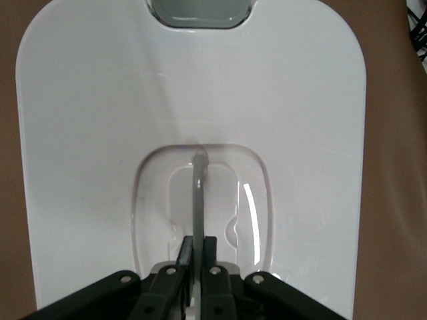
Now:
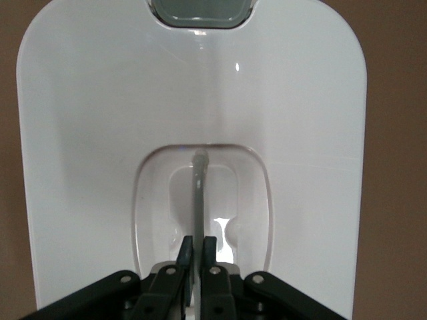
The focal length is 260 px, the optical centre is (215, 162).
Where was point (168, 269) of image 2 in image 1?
on the gripper
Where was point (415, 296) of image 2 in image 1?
hidden
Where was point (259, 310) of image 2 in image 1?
on the gripper
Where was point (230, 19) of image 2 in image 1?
moved
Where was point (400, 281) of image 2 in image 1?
hidden
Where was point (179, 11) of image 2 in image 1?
moved
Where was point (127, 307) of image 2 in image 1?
on the gripper
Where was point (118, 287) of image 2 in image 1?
on the gripper
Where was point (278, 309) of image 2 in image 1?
on the gripper
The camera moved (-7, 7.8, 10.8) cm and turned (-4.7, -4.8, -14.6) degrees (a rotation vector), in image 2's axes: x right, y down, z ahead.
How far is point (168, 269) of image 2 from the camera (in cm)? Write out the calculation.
Match in image 1: it moves with the camera, so can't triangulate
Estimated depth ≈ 11.9 cm
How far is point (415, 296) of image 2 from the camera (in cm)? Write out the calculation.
Match in image 1: hidden, so can't triangulate
Estimated depth ≈ 38.3 cm
